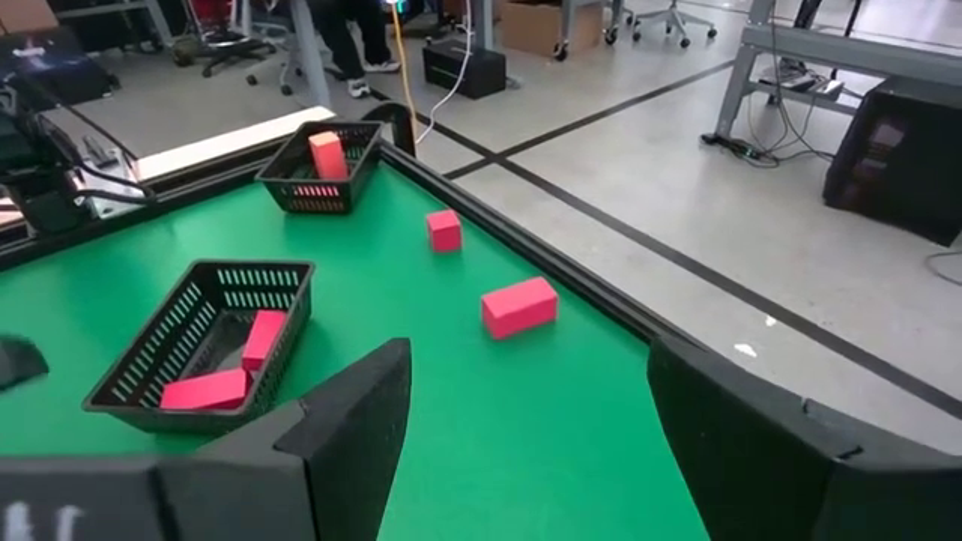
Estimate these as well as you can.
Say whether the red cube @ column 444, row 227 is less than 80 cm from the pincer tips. Yes
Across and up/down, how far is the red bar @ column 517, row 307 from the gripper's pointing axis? The alignment correction needed for the red bar @ column 517, row 307 in the tool frame is 0.7 in right and 4.5 in down.
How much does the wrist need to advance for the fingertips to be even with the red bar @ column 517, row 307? Projected onto the approach axis, the distance from the fingertips to the red bar @ column 517, row 307 comes to 10.9 in.
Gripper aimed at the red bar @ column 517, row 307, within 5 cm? No
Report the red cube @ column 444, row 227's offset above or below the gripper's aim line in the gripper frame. The TCP, moving up or down in gripper coordinates to center on the red cube @ column 444, row 227, needs to go 3.0 in down.
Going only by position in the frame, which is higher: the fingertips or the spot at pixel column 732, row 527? The fingertips are higher in the frame.
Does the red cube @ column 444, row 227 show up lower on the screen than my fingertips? No.
